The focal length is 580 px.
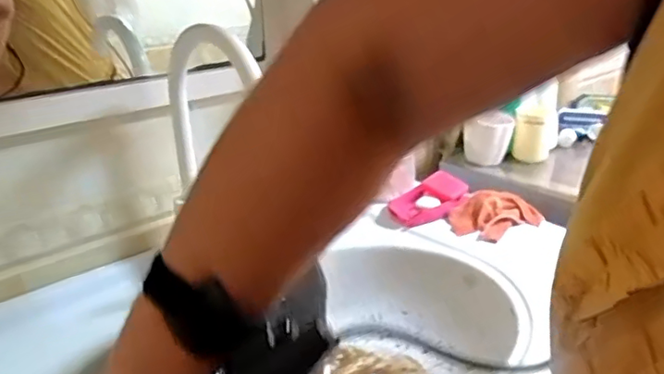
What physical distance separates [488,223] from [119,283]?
0.514 m

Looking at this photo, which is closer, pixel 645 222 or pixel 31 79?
pixel 645 222

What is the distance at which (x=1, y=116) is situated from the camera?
61.3 cm

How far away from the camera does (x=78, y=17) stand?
124.3 centimetres

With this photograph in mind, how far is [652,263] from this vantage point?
0.592ft

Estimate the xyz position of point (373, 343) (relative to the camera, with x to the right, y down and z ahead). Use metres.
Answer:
(0.056, 0.214, 0.787)

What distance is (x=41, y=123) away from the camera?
2.118 feet

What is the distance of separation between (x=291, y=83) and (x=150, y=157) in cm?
51.6

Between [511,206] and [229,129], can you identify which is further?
[511,206]

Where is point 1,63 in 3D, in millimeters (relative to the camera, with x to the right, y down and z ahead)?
(-649, -242, 1128)

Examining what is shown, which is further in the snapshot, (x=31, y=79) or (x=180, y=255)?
(x=31, y=79)

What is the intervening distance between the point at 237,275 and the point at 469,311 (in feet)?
1.824

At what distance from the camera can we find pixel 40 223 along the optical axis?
2.232 feet

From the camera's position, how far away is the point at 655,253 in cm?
17.9

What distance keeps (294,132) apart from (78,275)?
0.548m

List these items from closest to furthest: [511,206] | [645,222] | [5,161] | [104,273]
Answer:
1. [645,222]
2. [5,161]
3. [104,273]
4. [511,206]

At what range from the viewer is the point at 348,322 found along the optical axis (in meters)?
0.802

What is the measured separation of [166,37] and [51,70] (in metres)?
1.394

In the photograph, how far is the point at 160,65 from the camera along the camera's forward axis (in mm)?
2271

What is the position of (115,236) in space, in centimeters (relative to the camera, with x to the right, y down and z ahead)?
(-27.9, 6.4, 74.0)

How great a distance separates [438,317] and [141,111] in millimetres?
477

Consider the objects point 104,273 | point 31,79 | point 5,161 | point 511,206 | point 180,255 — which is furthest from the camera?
point 31,79

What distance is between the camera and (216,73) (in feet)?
2.491
